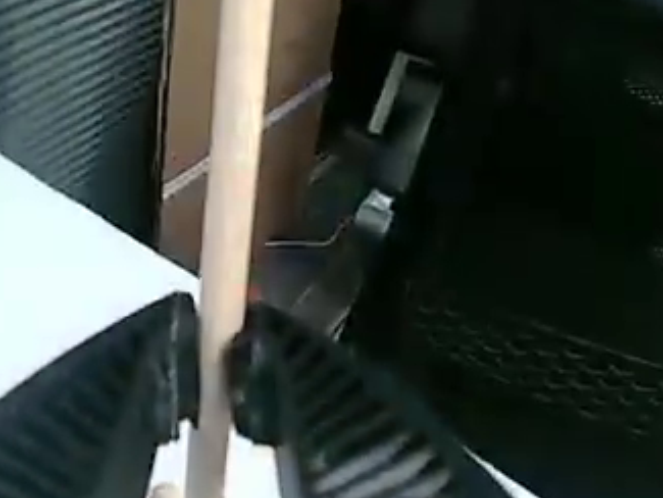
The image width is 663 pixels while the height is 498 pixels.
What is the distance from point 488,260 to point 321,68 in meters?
0.976

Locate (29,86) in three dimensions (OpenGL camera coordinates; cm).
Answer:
(-34.8, 18.6, -102.6)

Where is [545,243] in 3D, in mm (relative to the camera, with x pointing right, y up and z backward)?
(132, 4, -587)

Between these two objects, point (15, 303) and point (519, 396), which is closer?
point (15, 303)

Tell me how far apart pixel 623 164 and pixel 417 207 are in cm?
15.3

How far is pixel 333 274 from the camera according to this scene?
5.447ft

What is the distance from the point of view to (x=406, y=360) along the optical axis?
69.4 centimetres

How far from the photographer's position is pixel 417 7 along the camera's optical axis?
1.838m

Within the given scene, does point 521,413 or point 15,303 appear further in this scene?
point 521,413

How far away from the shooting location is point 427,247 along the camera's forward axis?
2.087 feet

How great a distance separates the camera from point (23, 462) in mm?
97

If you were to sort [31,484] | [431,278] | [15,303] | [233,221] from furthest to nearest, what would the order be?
[431,278] → [15,303] → [233,221] → [31,484]

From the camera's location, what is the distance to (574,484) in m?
0.702

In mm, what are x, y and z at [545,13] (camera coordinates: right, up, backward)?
(109, 121, -474)

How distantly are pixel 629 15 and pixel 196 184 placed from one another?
2.900ft

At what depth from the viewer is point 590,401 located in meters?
0.654

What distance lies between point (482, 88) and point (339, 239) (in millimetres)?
1208

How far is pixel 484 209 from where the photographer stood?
1.944ft

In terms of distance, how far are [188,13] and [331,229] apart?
745 millimetres

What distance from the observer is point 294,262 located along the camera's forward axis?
1656mm

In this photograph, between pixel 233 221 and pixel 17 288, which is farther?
pixel 17 288

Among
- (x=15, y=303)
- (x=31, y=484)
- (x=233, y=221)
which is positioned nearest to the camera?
(x=31, y=484)

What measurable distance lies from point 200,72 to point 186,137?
93 mm
